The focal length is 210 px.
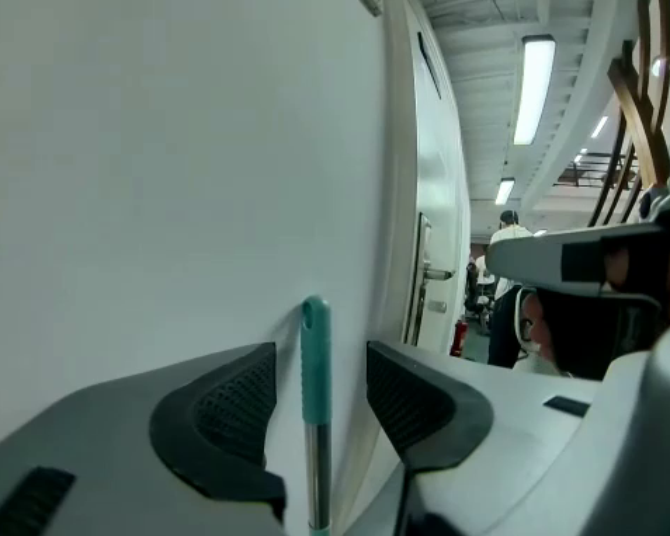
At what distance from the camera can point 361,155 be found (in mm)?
209

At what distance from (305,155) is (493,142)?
11.146 feet

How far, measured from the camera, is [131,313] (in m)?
0.070

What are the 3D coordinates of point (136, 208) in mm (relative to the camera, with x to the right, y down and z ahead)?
(-84, -23, 67)

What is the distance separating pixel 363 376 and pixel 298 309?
0.180m

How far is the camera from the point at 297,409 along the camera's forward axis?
17.4 cm

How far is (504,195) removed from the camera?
3188 mm

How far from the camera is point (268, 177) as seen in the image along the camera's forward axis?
0.121 m

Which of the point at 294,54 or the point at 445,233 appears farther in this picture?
the point at 445,233

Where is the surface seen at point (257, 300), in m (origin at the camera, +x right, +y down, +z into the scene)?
(-0.048, 0.021, 0.128)

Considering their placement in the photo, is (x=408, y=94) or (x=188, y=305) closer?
(x=188, y=305)

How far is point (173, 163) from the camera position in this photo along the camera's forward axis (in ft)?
0.246

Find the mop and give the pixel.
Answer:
(316,364)

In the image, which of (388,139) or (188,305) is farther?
(388,139)

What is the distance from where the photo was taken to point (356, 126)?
0.640 feet

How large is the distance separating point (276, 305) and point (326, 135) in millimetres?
143

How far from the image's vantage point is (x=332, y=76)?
154 millimetres

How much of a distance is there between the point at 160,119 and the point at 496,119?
9.919 feet
